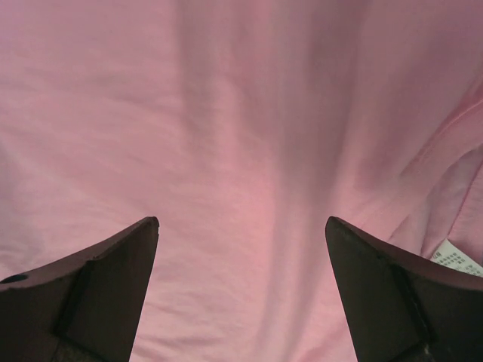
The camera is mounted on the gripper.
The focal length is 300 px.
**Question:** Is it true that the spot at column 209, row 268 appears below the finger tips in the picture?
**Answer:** Yes.

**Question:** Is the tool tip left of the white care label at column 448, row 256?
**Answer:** Yes.

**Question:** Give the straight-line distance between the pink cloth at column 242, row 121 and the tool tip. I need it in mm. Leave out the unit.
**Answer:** 68

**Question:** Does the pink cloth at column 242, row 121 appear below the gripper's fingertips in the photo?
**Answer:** No.

